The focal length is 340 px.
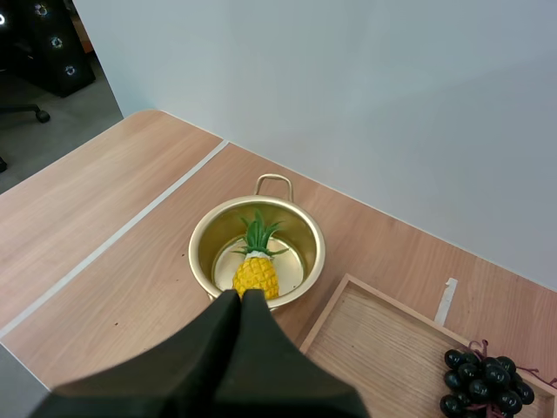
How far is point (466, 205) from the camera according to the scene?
0.452 meters

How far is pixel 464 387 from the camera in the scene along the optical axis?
350 millimetres

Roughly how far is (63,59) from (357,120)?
208.4cm

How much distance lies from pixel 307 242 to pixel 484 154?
23.7cm

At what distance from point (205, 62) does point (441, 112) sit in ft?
1.206

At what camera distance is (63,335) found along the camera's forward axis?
0.407 meters

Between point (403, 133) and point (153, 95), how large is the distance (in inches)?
20.15

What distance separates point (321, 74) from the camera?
1.451 feet

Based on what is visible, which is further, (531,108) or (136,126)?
(136,126)

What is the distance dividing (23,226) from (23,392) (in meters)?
0.783

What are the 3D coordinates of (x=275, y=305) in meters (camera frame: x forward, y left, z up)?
(0.365, 0.008, -0.100)

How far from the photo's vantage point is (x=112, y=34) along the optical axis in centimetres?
62.5

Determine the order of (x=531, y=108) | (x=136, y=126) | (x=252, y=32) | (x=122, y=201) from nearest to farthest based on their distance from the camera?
(x=531, y=108), (x=252, y=32), (x=122, y=201), (x=136, y=126)

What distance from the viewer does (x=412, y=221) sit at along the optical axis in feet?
1.732

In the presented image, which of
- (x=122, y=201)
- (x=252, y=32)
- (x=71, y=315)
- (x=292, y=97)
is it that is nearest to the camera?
(x=71, y=315)

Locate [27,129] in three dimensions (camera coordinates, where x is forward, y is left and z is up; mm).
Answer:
(1790, 1368, 445)

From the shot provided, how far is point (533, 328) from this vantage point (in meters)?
0.429

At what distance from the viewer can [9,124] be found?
5.946 feet

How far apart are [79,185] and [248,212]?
31.8 cm

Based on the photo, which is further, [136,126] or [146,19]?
[136,126]

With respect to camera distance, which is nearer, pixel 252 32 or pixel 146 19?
pixel 252 32

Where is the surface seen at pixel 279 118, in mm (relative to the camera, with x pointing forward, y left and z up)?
(538, 4, 149)

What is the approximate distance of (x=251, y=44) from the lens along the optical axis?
0.472 meters
